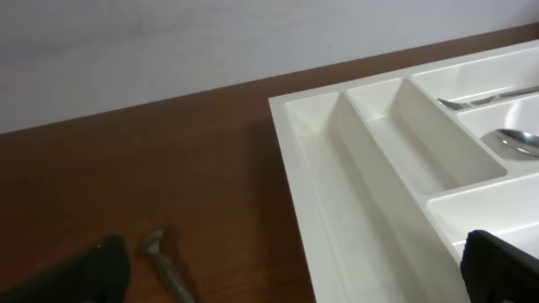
<question>After applying np.flipud to the image, which would appear lower, the utensil at pixel (172, 279) or the spoon at pixel (521, 141)?</question>
<answer>the spoon</answer>
<question>Is the horizontal gap from the spoon at pixel (521, 141) to the left edge bigger than half the image width?</question>
<answer>yes</answer>
<question>Which way does the spoon at pixel (521, 141) travel if it's shoved outward, away from the photo's middle, left or right?</question>
<answer>right</answer>
<question>Pulling a blind down over this picture from the top, which disappears first: the spoon at pixel (521, 141) or the utensil at pixel (172, 279)?</question>
<answer>the spoon</answer>
